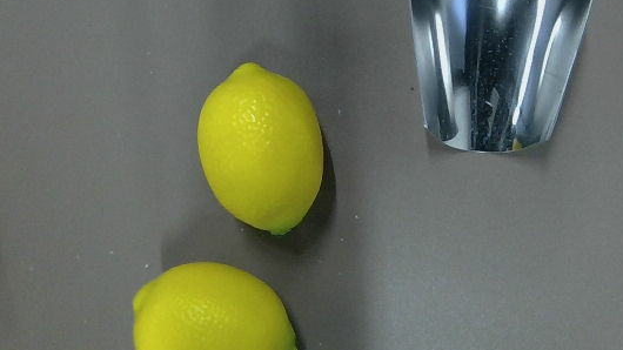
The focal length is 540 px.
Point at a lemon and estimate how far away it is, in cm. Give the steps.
Position in the image: (260, 133)
Edge pixels: (229, 210), (293, 83)
Apparent size = √((293 − 229)² + (210 − 83)²) = 142 px
True size ≈ 7.4 cm
Distance = focal length × true size / apparent size = 540 × 7.4 / 142 = 28.1 cm
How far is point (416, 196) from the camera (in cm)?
32.6
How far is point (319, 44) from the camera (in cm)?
33.2
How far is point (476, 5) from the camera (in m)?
0.288
